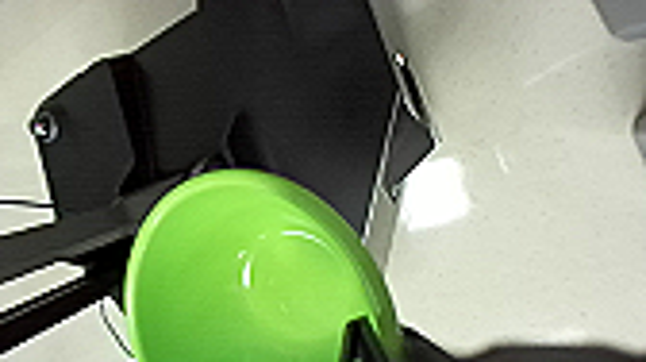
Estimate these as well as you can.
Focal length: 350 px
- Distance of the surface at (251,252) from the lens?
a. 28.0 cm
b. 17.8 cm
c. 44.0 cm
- b. 17.8 cm
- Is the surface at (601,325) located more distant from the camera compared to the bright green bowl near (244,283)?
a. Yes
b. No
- a. Yes
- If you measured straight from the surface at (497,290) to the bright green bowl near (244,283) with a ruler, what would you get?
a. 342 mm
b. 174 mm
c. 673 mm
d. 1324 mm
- c. 673 mm
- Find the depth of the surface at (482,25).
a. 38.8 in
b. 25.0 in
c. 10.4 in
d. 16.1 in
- b. 25.0 in
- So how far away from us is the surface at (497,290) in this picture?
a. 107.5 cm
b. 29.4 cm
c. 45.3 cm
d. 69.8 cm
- d. 69.8 cm
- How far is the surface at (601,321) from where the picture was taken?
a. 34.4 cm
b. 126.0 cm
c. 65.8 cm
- c. 65.8 cm
